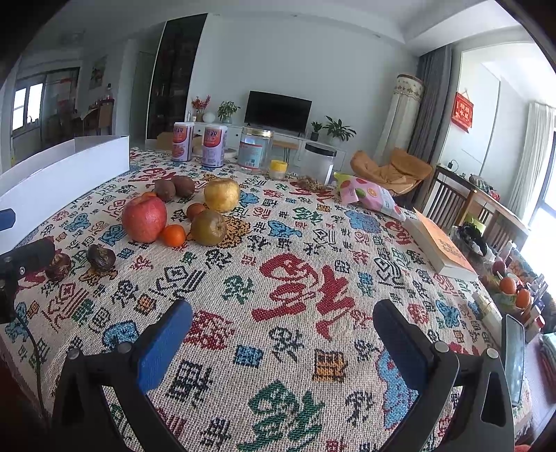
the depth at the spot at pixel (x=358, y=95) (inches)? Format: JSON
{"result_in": 89.6}
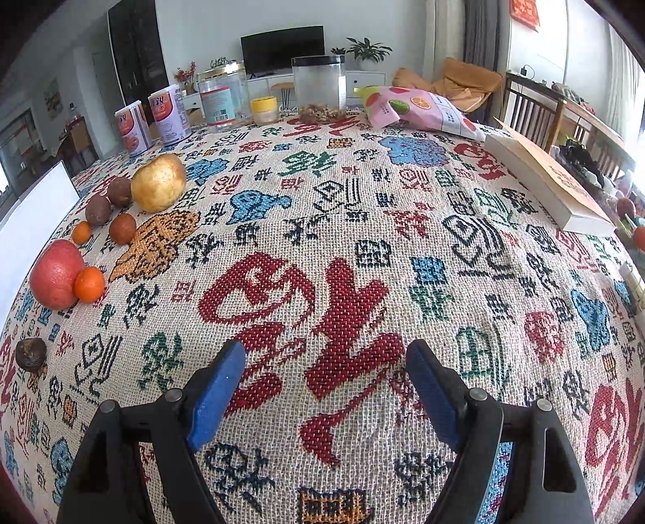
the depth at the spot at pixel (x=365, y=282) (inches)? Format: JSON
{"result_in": 5.9}
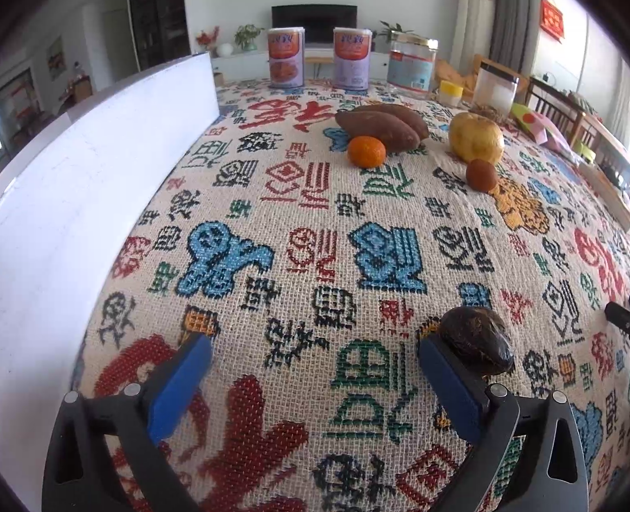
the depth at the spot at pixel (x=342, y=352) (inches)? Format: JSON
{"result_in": 4.3}
